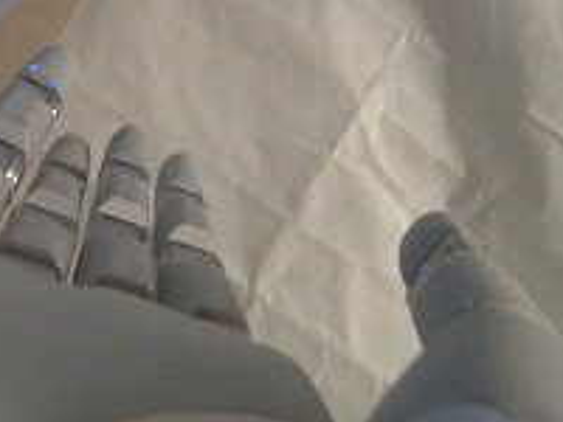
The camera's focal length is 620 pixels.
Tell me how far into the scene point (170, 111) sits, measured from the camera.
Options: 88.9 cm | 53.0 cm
53.0 cm
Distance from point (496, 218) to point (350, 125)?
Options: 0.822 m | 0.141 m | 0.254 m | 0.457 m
0.141 m
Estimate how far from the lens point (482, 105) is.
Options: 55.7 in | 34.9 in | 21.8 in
21.8 in
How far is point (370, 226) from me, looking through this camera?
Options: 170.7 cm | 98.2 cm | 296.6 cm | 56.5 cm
56.5 cm
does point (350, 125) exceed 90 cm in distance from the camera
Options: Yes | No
No
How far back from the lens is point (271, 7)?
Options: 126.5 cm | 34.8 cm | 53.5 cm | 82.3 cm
53.5 cm
